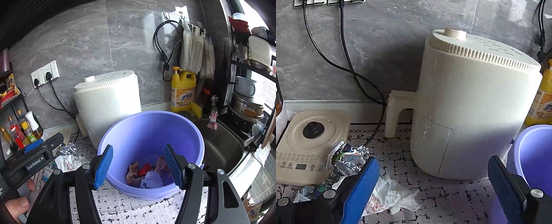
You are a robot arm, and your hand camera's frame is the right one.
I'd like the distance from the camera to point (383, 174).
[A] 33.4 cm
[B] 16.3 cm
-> A
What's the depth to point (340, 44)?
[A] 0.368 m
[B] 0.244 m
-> A
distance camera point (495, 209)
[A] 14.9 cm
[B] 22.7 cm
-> B
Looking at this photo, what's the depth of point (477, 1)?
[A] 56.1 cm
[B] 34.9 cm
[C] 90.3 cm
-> B
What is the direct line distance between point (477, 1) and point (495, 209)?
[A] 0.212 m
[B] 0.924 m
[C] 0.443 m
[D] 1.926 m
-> C
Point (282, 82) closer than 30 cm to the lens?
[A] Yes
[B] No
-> B
